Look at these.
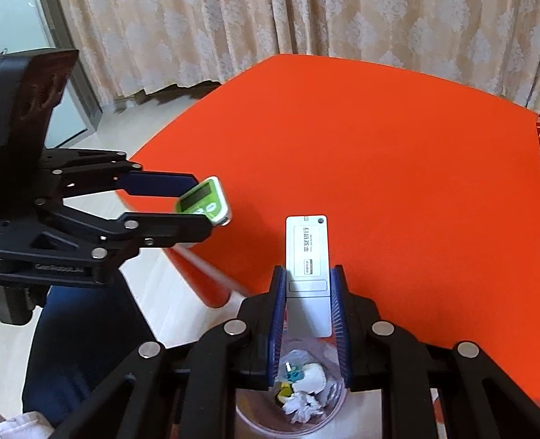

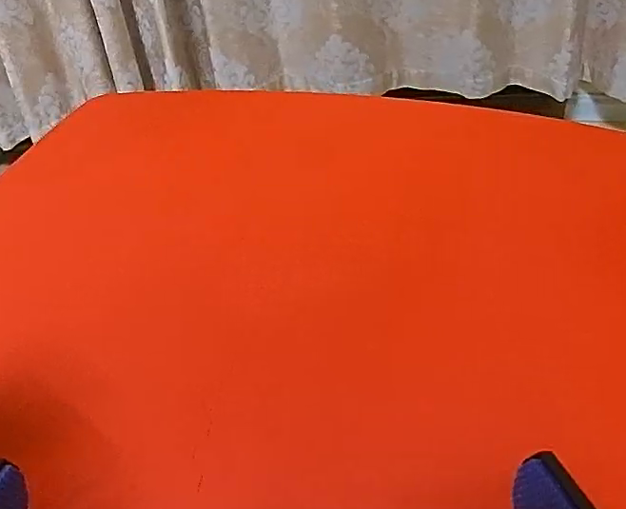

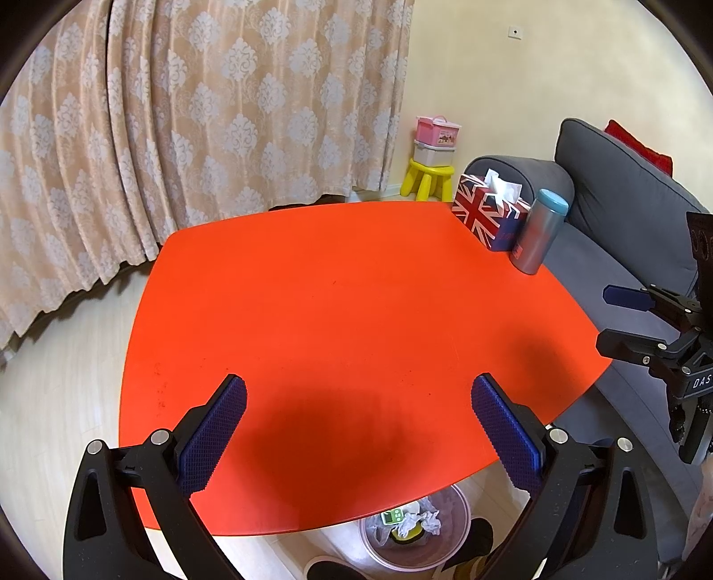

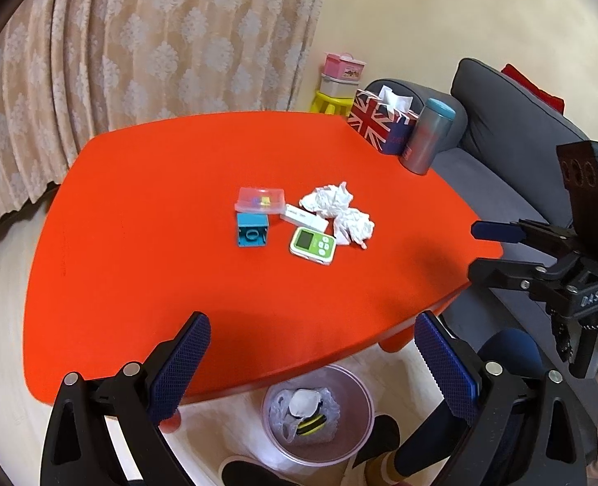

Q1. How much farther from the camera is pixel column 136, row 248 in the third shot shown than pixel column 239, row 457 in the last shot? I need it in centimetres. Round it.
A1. 41 centimetres

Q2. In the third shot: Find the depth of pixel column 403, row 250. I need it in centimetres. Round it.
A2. Roughly 46 centimetres

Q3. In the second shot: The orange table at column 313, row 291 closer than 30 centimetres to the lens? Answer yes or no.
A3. No

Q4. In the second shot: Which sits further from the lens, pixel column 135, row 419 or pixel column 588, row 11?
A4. Pixel column 588, row 11

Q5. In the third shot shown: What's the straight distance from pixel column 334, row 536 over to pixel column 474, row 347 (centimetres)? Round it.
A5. Roughly 56 centimetres

